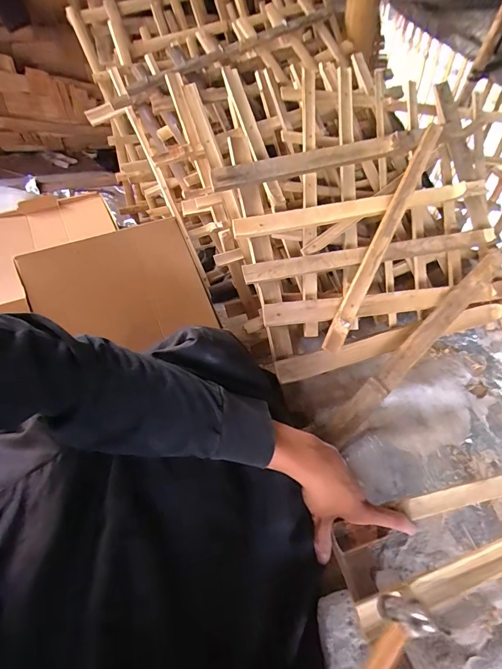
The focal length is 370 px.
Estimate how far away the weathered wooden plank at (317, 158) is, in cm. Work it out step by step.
Endpoints: (212, 181), (399, 144)
Real size ≈ 35.2 cm
Size in the image = √((399 - 212)² + (181 - 144)²) = 191 px
Distance = focal length · real size / size in the image = 370 · 35.2 / 191 = 68.2 cm
